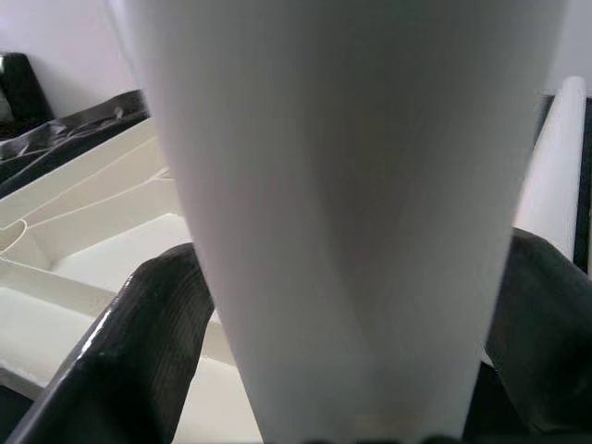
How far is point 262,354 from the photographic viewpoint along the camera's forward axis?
66 mm

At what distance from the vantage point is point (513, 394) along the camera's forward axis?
0.223ft

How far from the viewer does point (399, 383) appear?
0.204ft

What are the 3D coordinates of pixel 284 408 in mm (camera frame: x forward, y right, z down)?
(69, -2, 36)

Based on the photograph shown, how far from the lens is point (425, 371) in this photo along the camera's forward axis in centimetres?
6.4

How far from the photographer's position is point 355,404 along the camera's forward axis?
0.064 meters

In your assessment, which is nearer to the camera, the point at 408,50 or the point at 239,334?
the point at 408,50

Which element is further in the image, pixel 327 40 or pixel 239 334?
pixel 239 334

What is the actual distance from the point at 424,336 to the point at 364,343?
1.0 cm

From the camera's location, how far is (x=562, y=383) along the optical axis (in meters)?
0.060

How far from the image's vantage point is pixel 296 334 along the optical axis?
60 millimetres

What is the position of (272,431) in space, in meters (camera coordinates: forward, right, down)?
(0.075, -0.005, 0.044)

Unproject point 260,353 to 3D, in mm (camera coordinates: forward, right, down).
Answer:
(66, -6, 24)

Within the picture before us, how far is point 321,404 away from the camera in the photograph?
0.066 metres

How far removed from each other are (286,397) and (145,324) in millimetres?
28

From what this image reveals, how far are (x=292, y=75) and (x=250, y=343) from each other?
45mm

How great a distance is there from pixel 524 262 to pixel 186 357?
65 mm

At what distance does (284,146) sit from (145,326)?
36mm

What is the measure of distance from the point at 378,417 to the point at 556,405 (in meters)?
0.029

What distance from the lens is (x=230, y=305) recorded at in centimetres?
6.5
